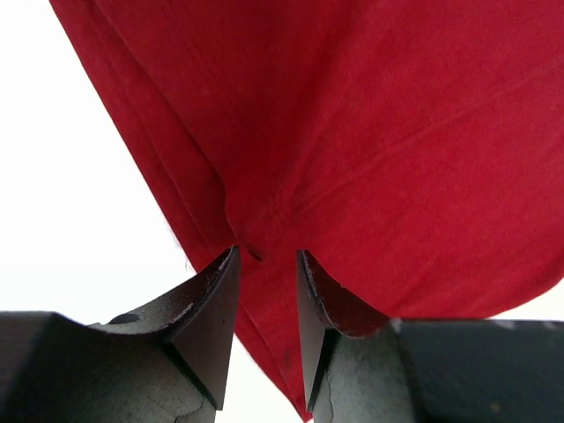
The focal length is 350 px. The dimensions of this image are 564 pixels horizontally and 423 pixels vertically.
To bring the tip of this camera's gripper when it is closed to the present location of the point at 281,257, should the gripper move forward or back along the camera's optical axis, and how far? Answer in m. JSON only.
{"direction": "forward", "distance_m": 0.034}

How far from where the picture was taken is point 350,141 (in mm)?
163

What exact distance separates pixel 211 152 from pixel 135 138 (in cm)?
3.0

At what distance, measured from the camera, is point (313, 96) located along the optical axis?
0.148 m

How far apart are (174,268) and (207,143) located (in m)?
0.065

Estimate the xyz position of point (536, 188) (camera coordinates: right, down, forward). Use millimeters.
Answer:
(161, -16, 215)

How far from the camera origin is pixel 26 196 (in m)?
0.135

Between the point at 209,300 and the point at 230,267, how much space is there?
0.029m

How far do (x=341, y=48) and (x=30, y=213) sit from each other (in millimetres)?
144

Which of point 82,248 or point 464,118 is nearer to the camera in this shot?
point 82,248

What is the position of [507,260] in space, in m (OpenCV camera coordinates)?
(0.159, 0.033, 0.240)

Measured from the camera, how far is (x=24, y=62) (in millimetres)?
116

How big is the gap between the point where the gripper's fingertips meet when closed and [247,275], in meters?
0.038

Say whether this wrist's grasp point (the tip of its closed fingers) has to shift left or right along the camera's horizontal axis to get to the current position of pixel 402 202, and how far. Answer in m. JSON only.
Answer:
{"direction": "right", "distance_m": 0.073}

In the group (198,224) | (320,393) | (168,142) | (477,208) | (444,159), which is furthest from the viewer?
(477,208)

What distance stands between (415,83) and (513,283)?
179 millimetres

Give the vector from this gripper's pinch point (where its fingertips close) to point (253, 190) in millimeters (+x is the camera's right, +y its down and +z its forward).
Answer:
(-7, -28, 10)

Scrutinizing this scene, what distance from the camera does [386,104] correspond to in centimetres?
15.9

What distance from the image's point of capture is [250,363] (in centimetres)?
21.6

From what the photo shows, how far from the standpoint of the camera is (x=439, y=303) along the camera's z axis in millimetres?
239

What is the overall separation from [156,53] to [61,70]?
0.110ft

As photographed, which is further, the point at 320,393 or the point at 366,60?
the point at 366,60

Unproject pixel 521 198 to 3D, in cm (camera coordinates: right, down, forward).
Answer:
(15.2, -1.0, 21.6)

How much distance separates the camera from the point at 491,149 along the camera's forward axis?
19.1 cm

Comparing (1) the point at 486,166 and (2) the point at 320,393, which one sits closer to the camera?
(2) the point at 320,393

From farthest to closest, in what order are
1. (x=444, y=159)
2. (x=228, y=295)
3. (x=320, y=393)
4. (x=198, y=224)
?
(x=444, y=159) → (x=198, y=224) → (x=228, y=295) → (x=320, y=393)

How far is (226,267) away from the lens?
0.116 metres
